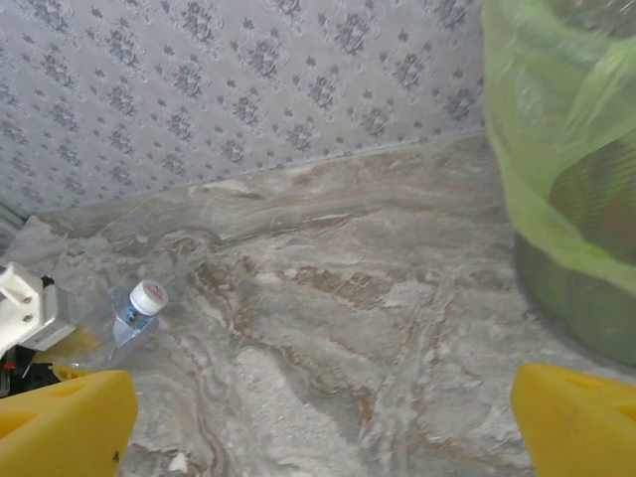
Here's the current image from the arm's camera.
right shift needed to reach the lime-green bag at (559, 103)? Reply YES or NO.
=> YES
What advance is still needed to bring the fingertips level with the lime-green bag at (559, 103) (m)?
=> 0.093 m
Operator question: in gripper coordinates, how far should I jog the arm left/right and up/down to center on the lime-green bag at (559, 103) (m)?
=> right: 0.096 m, up: 0.055 m
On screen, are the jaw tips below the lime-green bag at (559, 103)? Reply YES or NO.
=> YES
